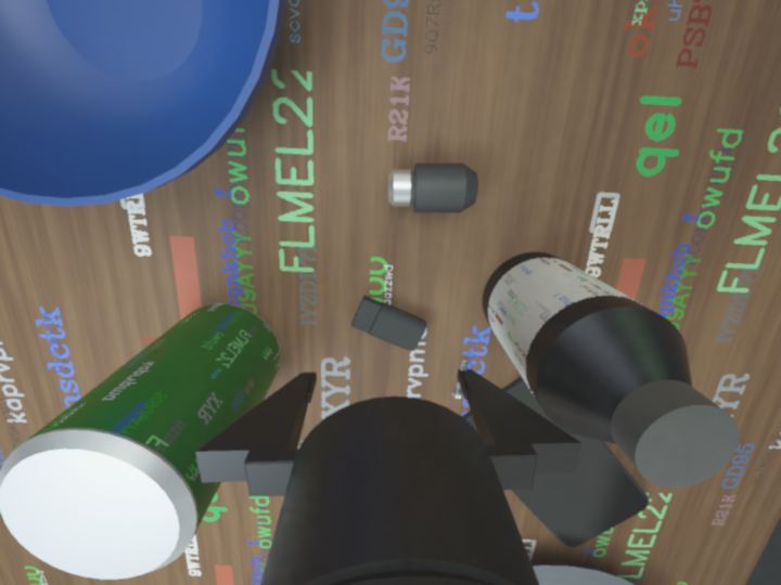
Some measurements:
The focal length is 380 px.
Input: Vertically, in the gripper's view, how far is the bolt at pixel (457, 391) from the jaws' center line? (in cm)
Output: down by 5.2cm
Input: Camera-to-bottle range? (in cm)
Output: ~13.0cm
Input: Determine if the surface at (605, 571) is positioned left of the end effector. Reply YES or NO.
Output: NO
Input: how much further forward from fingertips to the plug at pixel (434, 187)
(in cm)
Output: ~4.3cm
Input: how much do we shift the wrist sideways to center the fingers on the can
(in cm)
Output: left by 8.2cm
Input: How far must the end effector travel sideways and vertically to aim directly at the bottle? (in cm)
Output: right by 7.4cm, then up by 2.5cm
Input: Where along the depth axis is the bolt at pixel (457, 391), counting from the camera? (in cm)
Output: ~25.1cm
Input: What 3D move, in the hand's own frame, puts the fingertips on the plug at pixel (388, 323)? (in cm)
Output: right by 0.2cm, then up by 0.1cm, then forward by 5.5cm
